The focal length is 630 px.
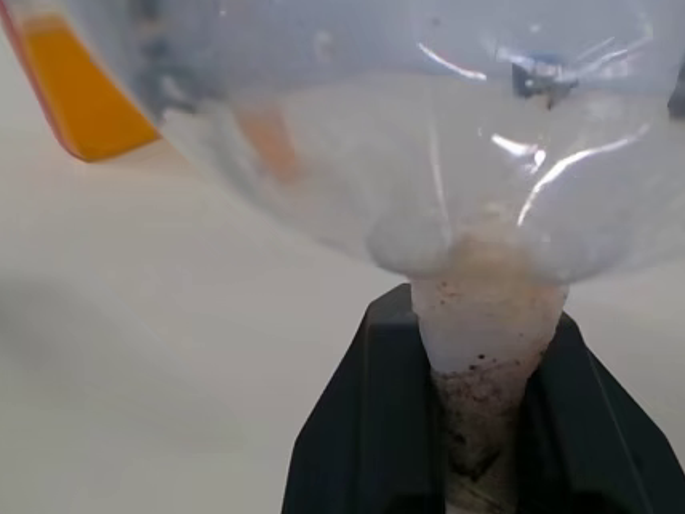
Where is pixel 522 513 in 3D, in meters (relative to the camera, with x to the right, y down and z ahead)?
(0.020, 0.028, 0.068)

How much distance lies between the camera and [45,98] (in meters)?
0.284

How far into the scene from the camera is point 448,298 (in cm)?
6.3

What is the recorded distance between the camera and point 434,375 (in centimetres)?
6.8

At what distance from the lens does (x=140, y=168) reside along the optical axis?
0.995 ft

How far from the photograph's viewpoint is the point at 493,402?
0.222 ft

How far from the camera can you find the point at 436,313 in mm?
64

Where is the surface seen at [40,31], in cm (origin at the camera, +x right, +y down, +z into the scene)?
(-12.5, -9.4, 26.8)

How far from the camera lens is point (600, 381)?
0.067 meters

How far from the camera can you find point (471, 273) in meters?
0.060

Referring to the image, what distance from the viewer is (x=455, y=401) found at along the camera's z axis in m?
0.068

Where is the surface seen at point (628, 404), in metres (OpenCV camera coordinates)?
(0.030, 0.016, 0.065)
